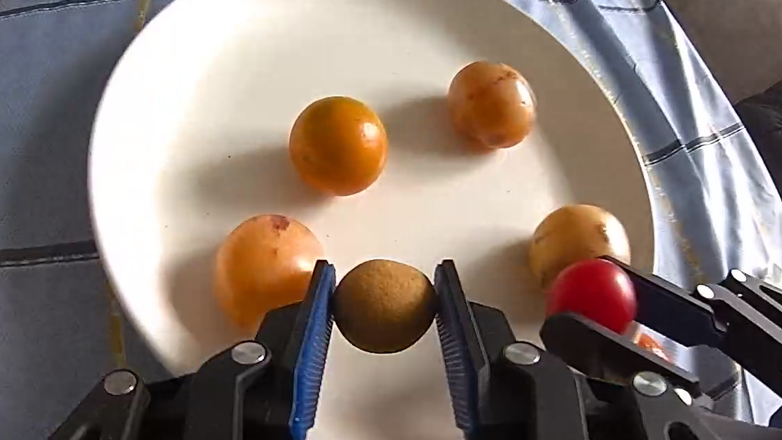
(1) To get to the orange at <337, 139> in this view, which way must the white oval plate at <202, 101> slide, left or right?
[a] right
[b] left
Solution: [a] right
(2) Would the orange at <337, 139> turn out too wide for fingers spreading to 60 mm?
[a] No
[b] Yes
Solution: [a] No
